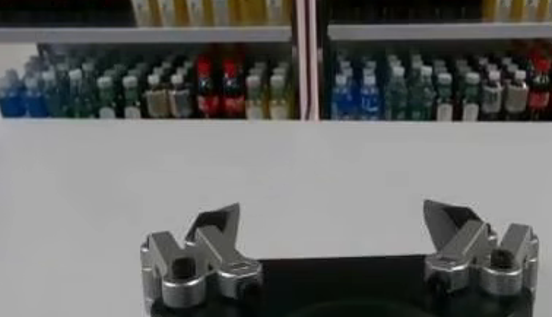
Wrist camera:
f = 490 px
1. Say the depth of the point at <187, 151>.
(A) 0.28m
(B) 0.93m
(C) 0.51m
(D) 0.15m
(C)
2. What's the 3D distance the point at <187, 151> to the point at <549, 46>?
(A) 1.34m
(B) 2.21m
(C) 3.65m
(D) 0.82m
(A)
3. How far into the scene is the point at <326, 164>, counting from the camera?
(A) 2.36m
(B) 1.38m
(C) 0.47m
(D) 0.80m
(C)
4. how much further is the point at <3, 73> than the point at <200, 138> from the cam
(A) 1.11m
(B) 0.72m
(A)
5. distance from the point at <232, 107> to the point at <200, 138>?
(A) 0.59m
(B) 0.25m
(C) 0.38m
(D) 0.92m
(D)
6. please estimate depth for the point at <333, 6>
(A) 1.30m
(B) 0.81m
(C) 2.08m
(A)
